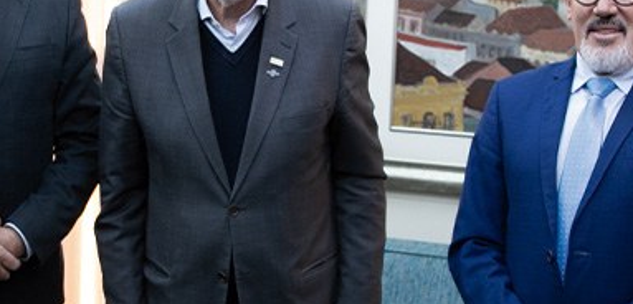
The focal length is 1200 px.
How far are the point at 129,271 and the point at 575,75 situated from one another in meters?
0.89

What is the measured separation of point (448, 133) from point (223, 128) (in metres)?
1.39

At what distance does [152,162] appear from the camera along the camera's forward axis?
2.18 m

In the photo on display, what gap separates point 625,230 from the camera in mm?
2063

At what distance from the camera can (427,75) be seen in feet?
11.2

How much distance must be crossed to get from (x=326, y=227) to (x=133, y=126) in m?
0.40

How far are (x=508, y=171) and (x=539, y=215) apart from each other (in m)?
0.11

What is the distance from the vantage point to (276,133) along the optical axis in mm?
2106

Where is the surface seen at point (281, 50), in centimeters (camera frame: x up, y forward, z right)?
(18, 213, -6)

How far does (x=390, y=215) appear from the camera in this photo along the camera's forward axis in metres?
3.52

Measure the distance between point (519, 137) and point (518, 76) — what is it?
0.15m

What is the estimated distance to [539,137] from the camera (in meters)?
2.14

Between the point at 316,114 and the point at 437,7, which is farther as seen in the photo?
the point at 437,7

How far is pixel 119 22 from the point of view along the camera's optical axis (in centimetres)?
222

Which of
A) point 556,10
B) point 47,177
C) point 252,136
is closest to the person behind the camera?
point 252,136

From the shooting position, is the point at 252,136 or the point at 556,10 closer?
the point at 252,136

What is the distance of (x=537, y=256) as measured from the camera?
6.98 feet

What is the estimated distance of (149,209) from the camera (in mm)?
2213

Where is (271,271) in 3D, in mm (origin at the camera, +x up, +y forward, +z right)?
(-212, 2130, -79)

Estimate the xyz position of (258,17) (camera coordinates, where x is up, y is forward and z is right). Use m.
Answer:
(0.25, 2.19, -0.11)

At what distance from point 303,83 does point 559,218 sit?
0.51 meters

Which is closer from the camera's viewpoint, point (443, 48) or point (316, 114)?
point (316, 114)

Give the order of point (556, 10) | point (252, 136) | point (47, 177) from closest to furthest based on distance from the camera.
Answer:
point (252, 136) → point (47, 177) → point (556, 10)
